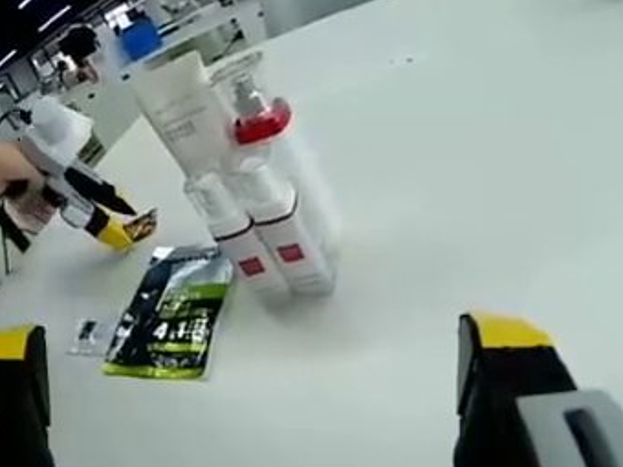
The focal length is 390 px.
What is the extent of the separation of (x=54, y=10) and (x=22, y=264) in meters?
5.425

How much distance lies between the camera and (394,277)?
10.83 inches

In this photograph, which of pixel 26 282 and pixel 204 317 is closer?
pixel 204 317

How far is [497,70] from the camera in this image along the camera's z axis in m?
0.419

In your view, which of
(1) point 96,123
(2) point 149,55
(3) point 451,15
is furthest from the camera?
(1) point 96,123

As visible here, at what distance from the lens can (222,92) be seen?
0.774ft

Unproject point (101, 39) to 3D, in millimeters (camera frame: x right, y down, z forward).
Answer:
(-1626, -1479, 2401)

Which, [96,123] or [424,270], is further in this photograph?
[96,123]

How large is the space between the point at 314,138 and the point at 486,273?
0.300 m

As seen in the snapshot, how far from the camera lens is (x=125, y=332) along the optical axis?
1.063 feet

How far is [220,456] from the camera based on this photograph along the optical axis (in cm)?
21.2

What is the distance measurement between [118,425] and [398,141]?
376 millimetres

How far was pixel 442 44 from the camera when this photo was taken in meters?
0.543

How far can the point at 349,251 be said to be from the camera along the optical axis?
31.2 cm

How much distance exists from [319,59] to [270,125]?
55.1 cm

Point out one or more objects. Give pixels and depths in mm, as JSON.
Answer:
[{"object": "green sachet", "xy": [163, 312], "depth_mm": 327}, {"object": "bottles", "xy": [246, 185], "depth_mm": 228}]

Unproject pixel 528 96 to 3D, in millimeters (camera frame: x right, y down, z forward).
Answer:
(244, -134, 356)

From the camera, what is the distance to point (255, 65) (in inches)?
8.79
